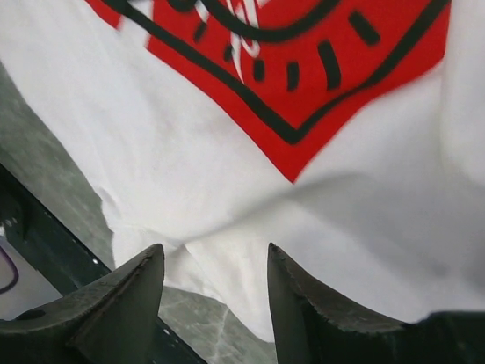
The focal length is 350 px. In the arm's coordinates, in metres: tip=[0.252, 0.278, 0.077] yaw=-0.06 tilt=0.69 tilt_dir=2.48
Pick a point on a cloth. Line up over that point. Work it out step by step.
Cloth: at (384, 207)
Spot straight below the gripper: (280, 198)
Gap right in the image ≈ 0.053 m
Gap up in the image ≈ 0.012 m, after correcting for the viewing angle (in raw pixels, the point is below the landing spot)
Image right, in the arm's axes = (cos(yaw), sin(yaw)) = (cos(-0.06), sin(-0.06)) = (0.998, -0.060)
Image up, in the arm's axes = (-sin(yaw), cos(yaw)) = (0.060, 0.998)
Move = gap right · image right + gap up · image up = 0.053 · (0.998, -0.060) + 0.012 · (0.060, 0.998) = (0.054, 0.009) m
Target = tip + move = (0.252, 0.278) + (0.054, 0.009) = (0.306, 0.287) m
Length of the move = √(0.054² + 0.009²) = 0.055 m
Lined up before the move (within 0.02 m)? 0.055 ≥ 0.02, so no
